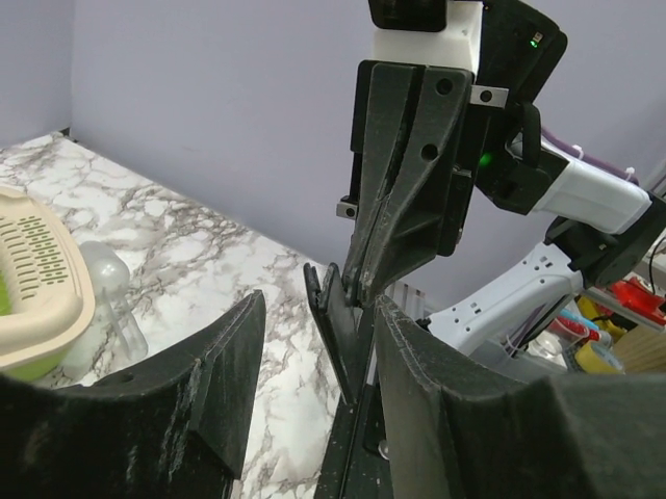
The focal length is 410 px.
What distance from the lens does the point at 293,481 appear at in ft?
1.565

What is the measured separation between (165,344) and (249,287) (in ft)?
0.593

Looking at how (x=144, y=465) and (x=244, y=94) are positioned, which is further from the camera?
(x=244, y=94)

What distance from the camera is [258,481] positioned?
0.461 m

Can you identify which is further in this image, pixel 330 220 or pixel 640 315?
pixel 640 315

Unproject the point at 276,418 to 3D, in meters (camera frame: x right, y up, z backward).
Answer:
(-0.078, -0.214, -0.531)

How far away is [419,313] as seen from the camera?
2.728 feet

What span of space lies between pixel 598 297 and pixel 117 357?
4.458 ft

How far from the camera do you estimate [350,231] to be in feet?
2.730

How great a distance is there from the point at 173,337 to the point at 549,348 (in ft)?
2.571

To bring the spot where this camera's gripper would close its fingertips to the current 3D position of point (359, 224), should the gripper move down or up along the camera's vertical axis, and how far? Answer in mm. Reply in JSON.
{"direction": "up", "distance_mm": 33}

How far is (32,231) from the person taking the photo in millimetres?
485

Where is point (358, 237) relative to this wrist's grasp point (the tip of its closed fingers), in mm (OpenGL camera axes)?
(17, 27, -41)

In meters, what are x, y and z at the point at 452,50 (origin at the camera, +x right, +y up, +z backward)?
(0.059, 0.104, -0.206)

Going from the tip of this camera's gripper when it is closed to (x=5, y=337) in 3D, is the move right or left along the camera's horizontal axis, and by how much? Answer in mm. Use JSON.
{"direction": "left", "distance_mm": 298}

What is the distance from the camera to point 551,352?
89.6 centimetres

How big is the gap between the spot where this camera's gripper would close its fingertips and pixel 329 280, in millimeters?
23

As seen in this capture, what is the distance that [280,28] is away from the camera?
67.4 centimetres

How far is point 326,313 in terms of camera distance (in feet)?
0.520

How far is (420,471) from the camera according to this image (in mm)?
72

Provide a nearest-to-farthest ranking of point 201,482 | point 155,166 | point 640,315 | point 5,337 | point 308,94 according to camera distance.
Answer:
point 201,482 < point 5,337 < point 308,94 < point 155,166 < point 640,315

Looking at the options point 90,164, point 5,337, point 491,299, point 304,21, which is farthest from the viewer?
point 90,164

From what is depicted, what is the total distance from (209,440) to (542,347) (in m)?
0.953

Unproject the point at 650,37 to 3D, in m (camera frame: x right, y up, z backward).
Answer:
(0.444, 0.305, -0.569)

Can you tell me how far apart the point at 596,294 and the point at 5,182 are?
152.7cm

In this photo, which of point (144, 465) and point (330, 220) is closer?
point (144, 465)

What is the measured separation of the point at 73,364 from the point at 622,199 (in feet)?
2.078
